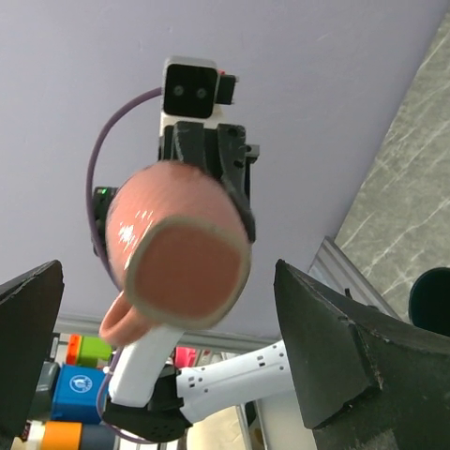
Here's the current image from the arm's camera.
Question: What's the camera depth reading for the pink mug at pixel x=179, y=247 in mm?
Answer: around 126 mm

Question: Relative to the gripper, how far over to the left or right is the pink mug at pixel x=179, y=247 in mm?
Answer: right 5 mm

